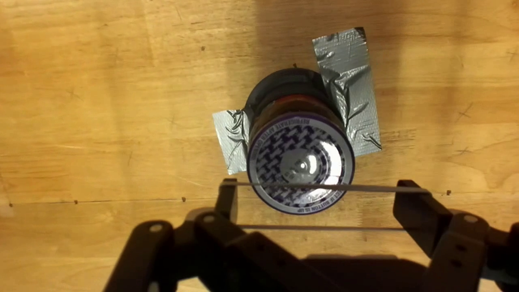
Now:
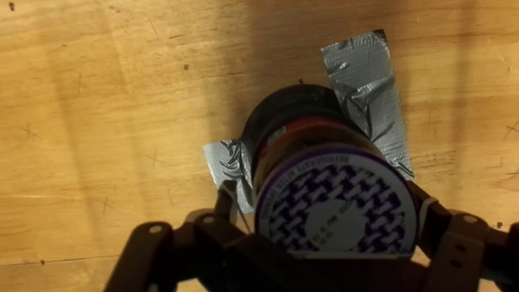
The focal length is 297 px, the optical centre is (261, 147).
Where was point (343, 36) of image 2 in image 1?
[331, 30]
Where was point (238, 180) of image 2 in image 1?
[239, 143]
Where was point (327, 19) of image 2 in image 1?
[318, 16]
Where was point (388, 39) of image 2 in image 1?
[367, 35]
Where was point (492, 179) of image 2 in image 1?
[444, 155]
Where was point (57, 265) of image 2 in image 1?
[88, 206]
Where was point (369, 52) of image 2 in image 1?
[351, 44]
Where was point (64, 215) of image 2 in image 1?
[96, 164]
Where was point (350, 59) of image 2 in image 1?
[335, 49]
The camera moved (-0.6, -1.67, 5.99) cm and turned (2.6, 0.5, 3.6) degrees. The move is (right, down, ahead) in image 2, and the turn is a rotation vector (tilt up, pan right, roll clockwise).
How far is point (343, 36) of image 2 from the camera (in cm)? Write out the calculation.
Match in image 1: (331, 30)
Lens distortion: small
Corrected for the turn = (331, 30) rotated by (-2.6, -0.5, -3.6) degrees = (320, 42)
Disparity in x = 320 - 343 = -23 px
Pixels from centre = 320 - 261 = 59 px
Depth = (focal length · move right - pixels from centre · move ahead) / disparity = (297 · (-0.6) - 59 · 5.99) / (-23) = (-178.2 - 353.41) / (-23) = -531.61 / (-23) = 23.1 cm
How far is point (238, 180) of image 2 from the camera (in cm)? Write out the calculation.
Match in image 1: (239, 143)
Lens distortion: small
Corrected for the turn = (239, 143) rotated by (-2.6, -0.5, -3.6) degrees = (237, 158)
Disparity in y = 158 - 180 = -22 px
Pixels from centre = 158 - 147 = 11 px
Depth = (focal length · move down - pixels from centre · move ahead) / disparity = (297 · (-1.67) - 11 · 5.99) / (-22) = (-495.99 - 65.89) / (-22) = -561.88 / (-22) = 25.5 cm
